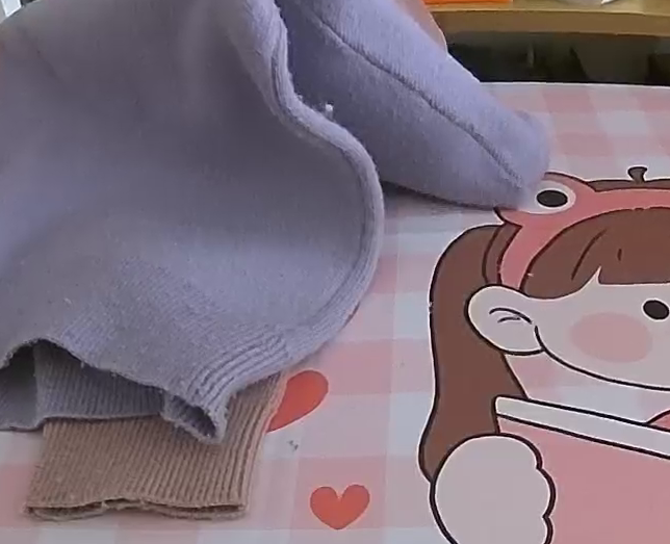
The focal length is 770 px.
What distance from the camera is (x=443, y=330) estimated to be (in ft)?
0.86

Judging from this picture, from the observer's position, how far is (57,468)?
0.739ft

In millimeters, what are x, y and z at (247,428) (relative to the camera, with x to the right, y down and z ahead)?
(-26, 46, 225)

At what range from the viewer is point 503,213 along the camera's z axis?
317 millimetres

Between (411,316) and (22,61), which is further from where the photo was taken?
(22,61)

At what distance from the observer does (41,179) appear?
1.038ft

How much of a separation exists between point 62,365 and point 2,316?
33 mm

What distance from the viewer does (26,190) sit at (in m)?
0.31

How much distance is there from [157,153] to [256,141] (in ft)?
0.16

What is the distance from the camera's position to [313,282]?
27.6 cm

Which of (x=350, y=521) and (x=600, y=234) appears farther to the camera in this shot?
(x=600, y=234)

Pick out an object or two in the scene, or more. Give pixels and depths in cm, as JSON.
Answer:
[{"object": "cuff", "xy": [148, 461], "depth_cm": 22.1}]

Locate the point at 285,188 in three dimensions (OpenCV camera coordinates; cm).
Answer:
(-1.8, -3.1, 28.2)

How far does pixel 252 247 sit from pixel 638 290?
14.2 centimetres

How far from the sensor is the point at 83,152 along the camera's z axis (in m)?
0.32

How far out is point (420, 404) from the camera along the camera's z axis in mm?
234

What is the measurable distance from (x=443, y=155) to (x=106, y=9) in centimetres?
14.7

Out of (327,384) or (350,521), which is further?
(327,384)
